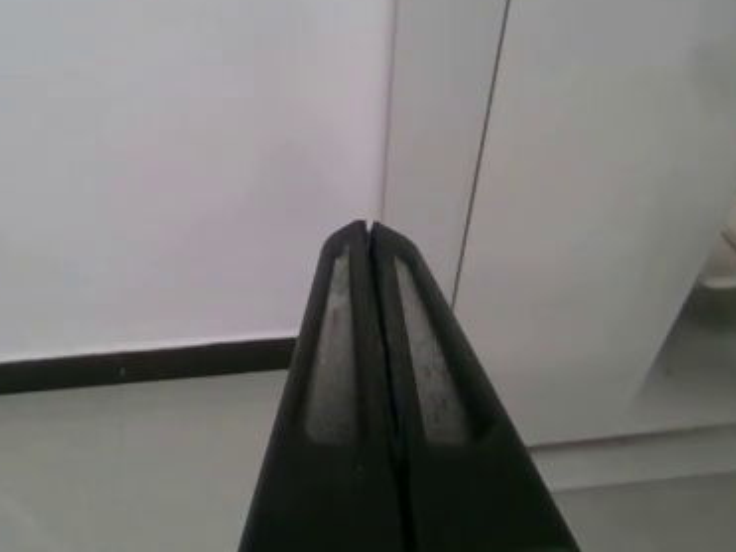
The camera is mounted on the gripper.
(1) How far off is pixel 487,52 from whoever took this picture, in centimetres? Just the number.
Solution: 40.1
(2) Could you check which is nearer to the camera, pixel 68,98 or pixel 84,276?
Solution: pixel 68,98
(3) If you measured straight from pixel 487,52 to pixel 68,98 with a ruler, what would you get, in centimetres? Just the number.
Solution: 43.8
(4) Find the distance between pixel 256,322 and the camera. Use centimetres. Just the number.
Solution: 87.6
